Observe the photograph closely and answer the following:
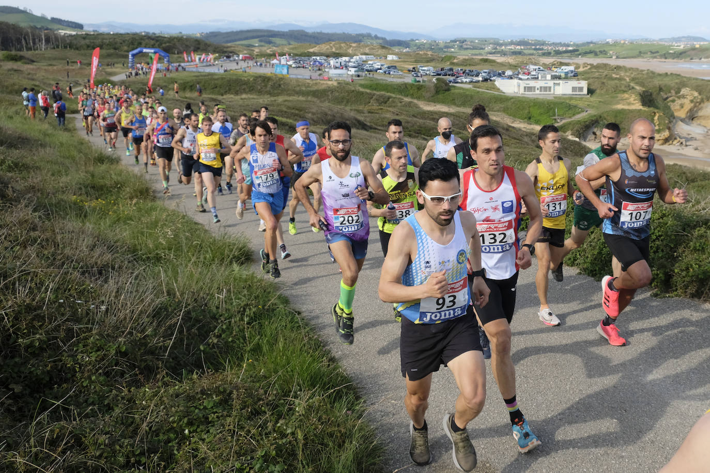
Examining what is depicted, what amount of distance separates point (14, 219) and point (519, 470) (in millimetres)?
6853

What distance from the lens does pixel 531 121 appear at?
7456 cm

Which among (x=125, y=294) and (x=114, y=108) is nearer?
(x=125, y=294)

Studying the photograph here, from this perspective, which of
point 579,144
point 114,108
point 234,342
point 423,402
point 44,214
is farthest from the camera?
point 579,144

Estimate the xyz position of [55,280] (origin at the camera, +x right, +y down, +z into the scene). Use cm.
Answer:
(-307, 45, 562)

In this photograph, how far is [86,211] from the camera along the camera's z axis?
9.93 metres

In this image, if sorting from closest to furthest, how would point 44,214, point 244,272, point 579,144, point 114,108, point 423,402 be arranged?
point 423,402, point 244,272, point 44,214, point 114,108, point 579,144

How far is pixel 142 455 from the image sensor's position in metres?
3.84

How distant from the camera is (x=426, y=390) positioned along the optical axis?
3910 mm

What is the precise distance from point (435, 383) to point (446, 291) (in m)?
2.14

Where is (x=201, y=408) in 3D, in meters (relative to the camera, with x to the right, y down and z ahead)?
(-1.20, 1.34, 4.28)

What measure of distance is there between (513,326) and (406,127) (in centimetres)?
3872

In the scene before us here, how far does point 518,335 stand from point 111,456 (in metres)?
4.21

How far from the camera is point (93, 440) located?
3783mm

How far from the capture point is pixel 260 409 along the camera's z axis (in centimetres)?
433

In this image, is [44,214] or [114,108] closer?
[44,214]

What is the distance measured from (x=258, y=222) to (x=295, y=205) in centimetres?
115

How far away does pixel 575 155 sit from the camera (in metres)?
42.7

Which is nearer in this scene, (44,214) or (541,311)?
(541,311)

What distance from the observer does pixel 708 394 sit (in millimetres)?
4707

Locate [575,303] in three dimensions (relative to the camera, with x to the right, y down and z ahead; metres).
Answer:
(2.80, 0.85, 6.95)

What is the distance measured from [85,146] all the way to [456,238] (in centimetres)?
1895

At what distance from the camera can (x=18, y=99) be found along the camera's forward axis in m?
36.5
